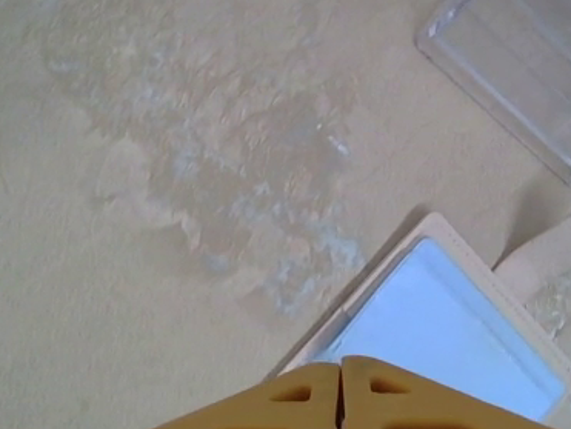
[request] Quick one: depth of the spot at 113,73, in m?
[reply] It's 0.231m away.
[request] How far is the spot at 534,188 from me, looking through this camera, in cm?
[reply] 27.5cm or so.
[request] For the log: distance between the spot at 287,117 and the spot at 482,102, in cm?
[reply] Approximately 9.5cm.
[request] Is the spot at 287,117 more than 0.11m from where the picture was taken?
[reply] yep
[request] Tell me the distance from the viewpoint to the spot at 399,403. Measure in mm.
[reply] It's 76mm away.
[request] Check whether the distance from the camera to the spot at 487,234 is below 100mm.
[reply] nope
